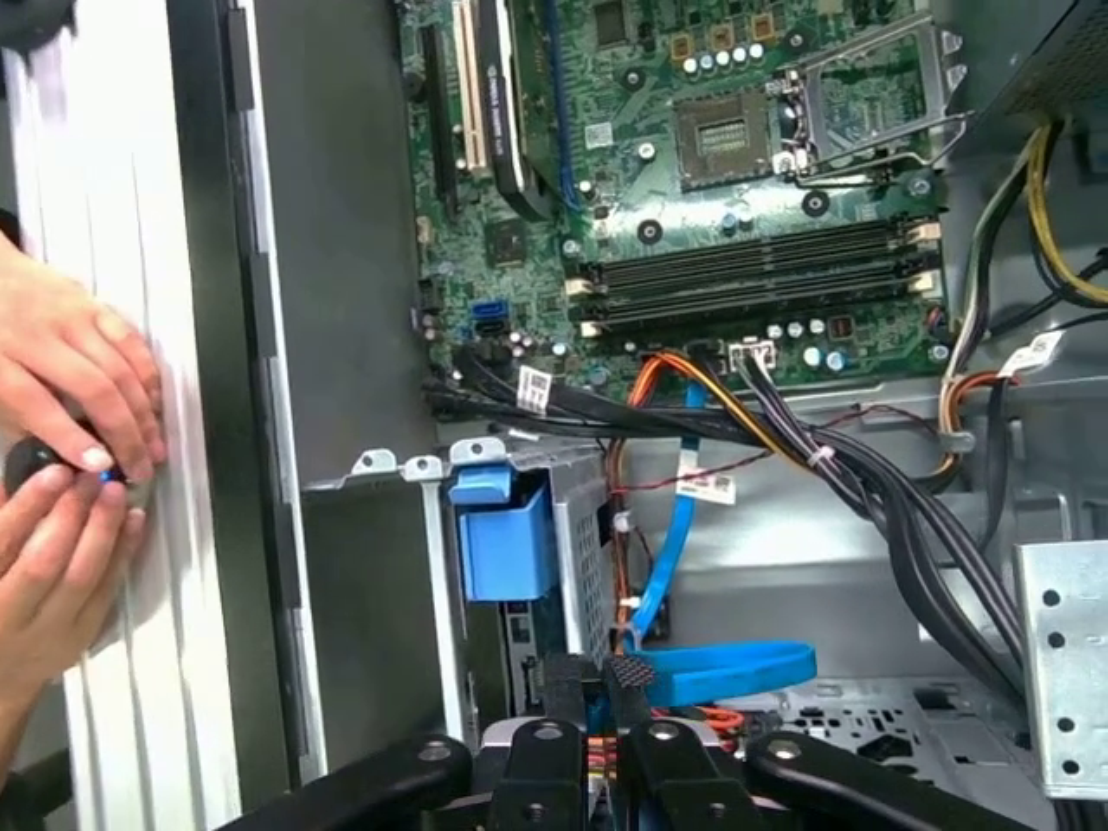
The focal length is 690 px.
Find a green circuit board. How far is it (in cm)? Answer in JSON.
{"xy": [676, 146], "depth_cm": 32.3}
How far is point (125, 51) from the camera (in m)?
0.431
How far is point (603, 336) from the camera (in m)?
0.327
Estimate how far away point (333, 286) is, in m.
0.256
